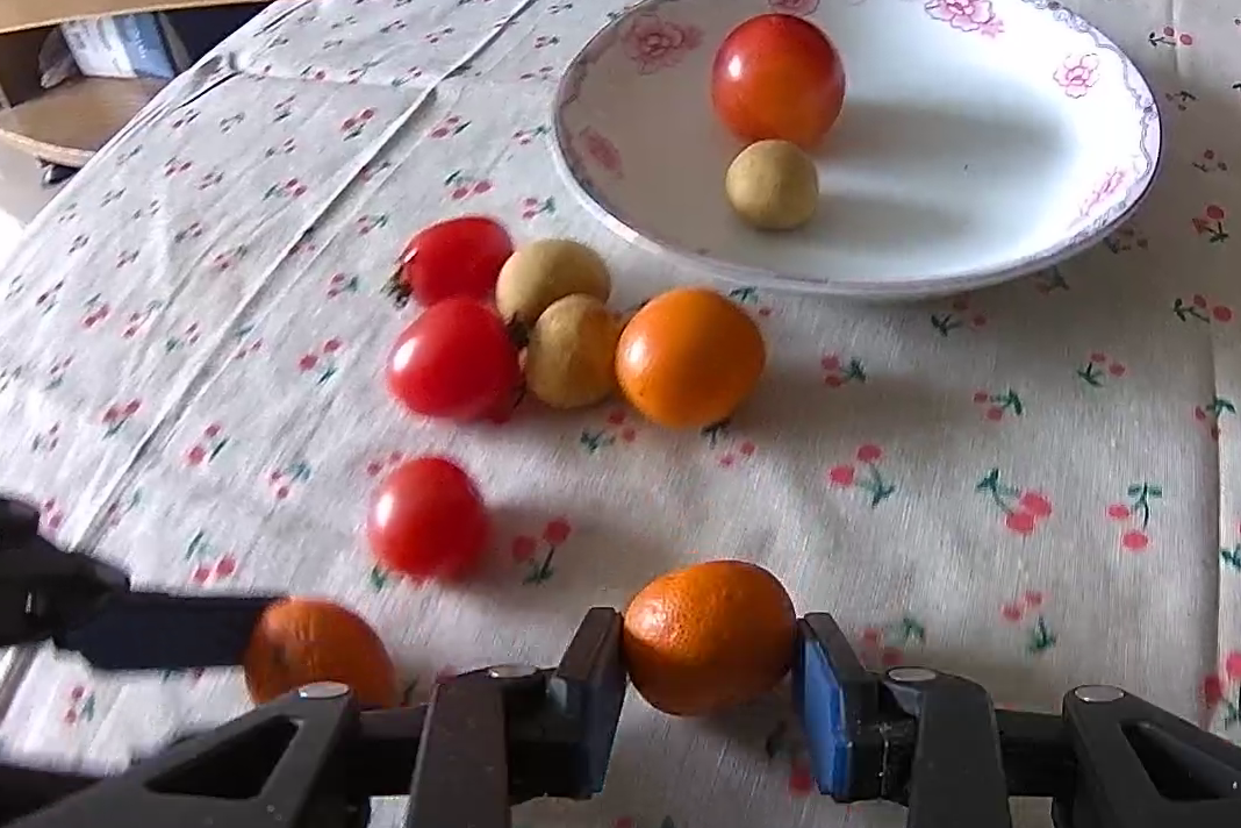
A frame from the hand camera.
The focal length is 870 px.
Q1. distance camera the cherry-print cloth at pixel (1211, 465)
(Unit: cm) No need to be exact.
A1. about 19 cm

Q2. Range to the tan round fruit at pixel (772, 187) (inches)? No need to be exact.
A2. about 9 in

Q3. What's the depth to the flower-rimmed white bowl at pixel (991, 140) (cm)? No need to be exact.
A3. about 26 cm

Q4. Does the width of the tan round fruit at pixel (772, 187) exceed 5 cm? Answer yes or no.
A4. no

